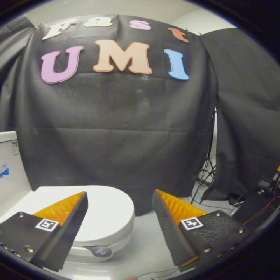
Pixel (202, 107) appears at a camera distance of 81.0 cm.
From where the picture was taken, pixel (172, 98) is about 76.1 cm away.
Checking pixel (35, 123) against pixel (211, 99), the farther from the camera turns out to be pixel (211, 99).
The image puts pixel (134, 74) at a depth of 69.4 cm.
